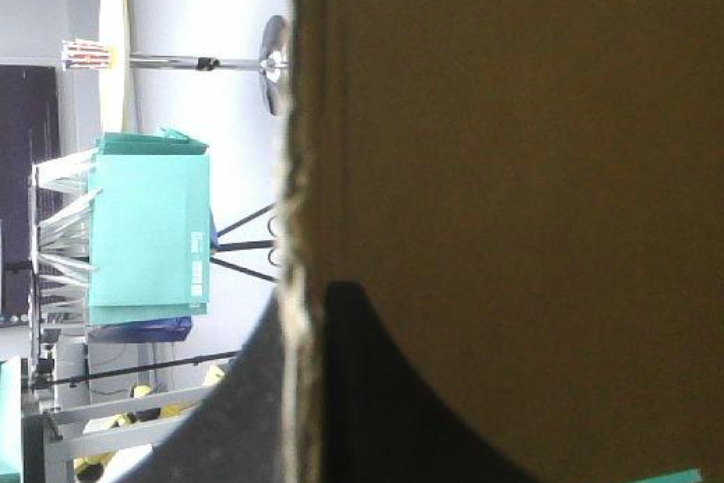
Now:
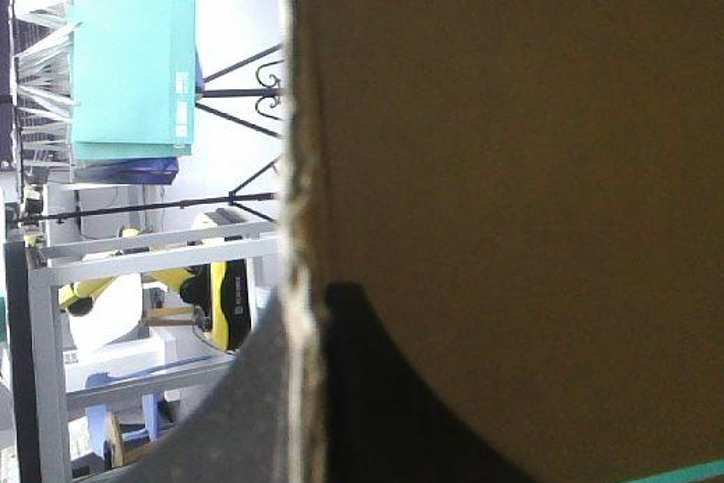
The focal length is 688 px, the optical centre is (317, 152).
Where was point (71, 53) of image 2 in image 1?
[91, 220]
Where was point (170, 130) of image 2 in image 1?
[186, 290]
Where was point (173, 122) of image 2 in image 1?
[189, 282]
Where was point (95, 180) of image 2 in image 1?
[107, 340]
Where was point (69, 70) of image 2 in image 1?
[88, 235]
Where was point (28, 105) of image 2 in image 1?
[48, 272]
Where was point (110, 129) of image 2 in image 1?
[127, 291]
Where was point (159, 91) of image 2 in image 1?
[175, 251]
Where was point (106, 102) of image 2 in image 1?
[124, 265]
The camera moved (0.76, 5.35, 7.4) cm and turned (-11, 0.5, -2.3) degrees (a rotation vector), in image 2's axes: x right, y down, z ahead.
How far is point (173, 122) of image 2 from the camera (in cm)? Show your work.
Same point in image 1: (189, 282)
Lens distortion: small
With the camera's turn undone = (189, 282) rotated by (11, -0.5, 2.3) degrees = (183, 143)
Disparity in y = 143 - 122 = 21 px
Pixels from centre = 143 - 152 = -9 px
Depth = (focal length * move down - pixels from centre * move ahead) / disparity = (688 * 5.35 - (-9) * 7.4) / 21 = (3680.8 - (-66.6)) / 21 = 3747.4 / 21 = 178.4 cm
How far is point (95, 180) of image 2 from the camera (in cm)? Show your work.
Same point in image 1: (107, 340)
Lens distortion: small
With the camera's turn undone = (107, 340) rotated by (11, -0.5, 2.3) degrees = (103, 196)
Disparity in y = 196 - 180 = 16 px
Pixels from centre = 196 - 152 = 44 px
Depth = (focal length * move down - pixels from centre * move ahead) / disparity = (688 * 5.35 - 44 * 7.4) / 16 = (3680.8 - 325.6) / 16 = 3355.2 / 16 = 209.7 cm
